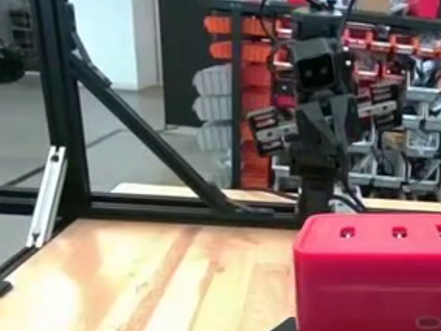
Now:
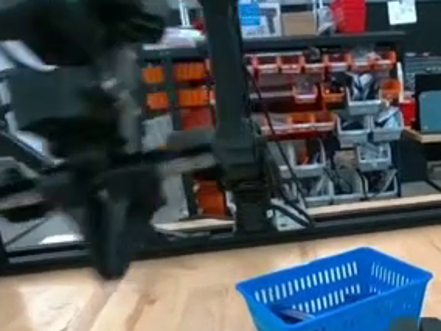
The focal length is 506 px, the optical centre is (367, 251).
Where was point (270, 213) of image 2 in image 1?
[332, 202]
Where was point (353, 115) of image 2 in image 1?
[409, 100]
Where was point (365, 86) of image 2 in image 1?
[427, 72]
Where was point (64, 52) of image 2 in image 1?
moved
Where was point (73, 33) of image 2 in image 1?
moved
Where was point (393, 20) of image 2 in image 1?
out of view
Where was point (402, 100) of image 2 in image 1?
out of view
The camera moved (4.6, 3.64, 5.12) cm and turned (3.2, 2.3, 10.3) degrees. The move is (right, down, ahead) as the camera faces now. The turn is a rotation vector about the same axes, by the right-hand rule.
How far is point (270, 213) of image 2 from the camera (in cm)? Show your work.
Same point in image 1: (332, 202)
Lens distortion: small
Corrected for the turn = (332, 202) rotated by (-3.2, -2.3, -10.3) degrees = (306, 239)
Shift in x = 306 - 270 = 36 px
Pixels from centre = 306 - 367 = -61 px
Depth = (focal length * move right - pixels from centre * move ahead) / shift = (506 * 4.6 - (-61) * 5.12) / 36 = (2327.6 - (-312.32)) / 36 = 2639.92 / 36 = 73.3 cm
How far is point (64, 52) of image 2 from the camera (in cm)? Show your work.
Same point in image 1: it moved, so can't triangulate
Depth by eye: about 33.8 cm
